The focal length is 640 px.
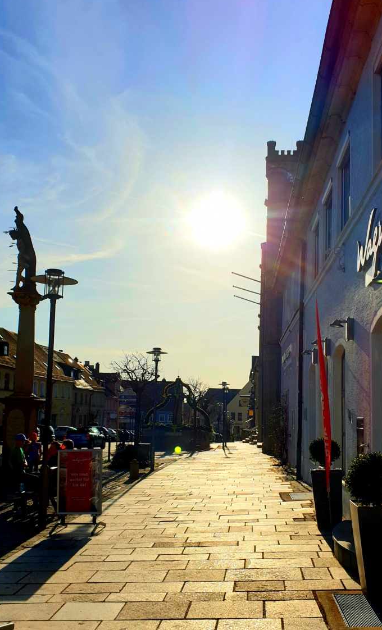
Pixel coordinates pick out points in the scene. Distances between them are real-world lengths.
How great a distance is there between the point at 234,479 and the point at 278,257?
8405 mm

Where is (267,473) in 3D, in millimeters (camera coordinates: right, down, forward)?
(2414, 5017, 20154)

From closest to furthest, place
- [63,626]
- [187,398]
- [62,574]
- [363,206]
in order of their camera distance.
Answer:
[63,626] → [62,574] → [363,206] → [187,398]

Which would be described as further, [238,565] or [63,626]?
[238,565]

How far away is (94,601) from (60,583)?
3.04 feet

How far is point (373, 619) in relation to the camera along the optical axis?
5318 mm

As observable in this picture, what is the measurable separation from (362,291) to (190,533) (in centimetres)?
444

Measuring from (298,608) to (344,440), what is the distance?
20.6 ft

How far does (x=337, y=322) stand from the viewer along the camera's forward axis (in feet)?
35.6

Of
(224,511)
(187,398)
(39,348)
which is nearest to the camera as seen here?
(224,511)

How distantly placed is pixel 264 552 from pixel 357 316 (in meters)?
3.87

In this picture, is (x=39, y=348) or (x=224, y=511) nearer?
(x=224, y=511)

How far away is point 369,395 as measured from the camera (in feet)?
29.4

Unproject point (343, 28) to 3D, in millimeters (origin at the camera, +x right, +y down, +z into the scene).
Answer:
(2207, -4140, 9369)

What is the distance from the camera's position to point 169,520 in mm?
10772

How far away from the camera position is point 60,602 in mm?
6282

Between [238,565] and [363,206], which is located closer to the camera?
[238,565]

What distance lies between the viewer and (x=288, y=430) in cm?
2388

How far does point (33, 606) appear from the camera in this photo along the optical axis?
6.17 m

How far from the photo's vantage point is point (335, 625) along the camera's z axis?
17.1 feet

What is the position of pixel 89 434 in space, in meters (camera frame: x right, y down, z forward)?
(-6.50, 7.65, 40.54)

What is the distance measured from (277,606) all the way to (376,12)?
748cm

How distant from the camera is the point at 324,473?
30.8 ft
